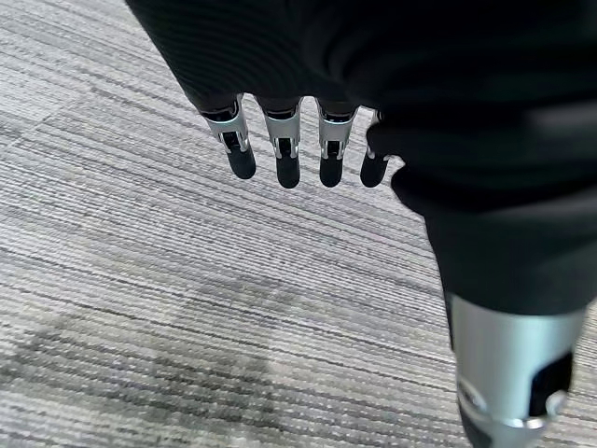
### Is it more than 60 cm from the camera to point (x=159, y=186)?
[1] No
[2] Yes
[1]

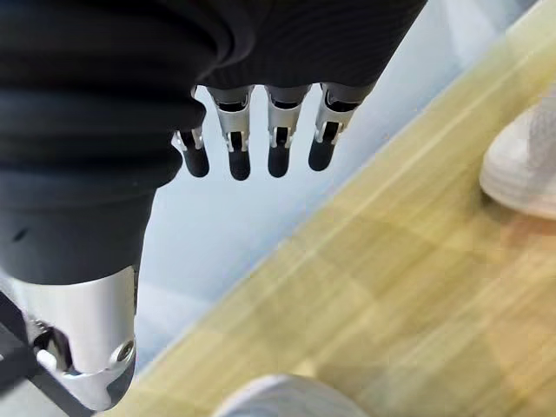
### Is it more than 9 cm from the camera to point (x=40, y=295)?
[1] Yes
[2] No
[2]

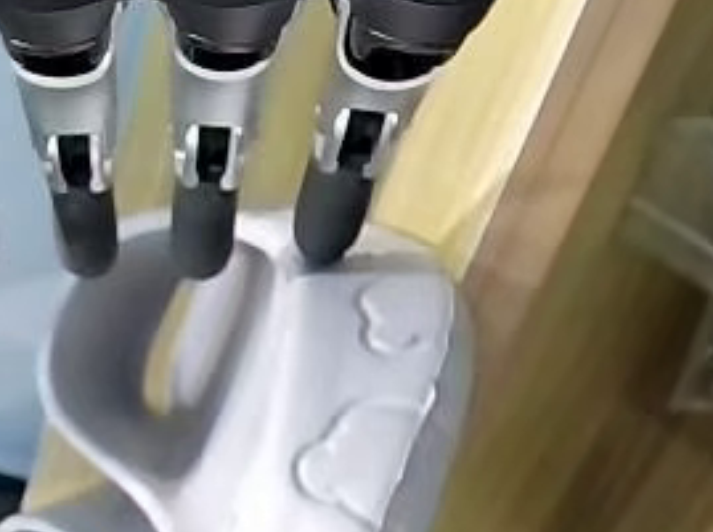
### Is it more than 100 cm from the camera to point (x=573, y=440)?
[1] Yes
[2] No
[2]

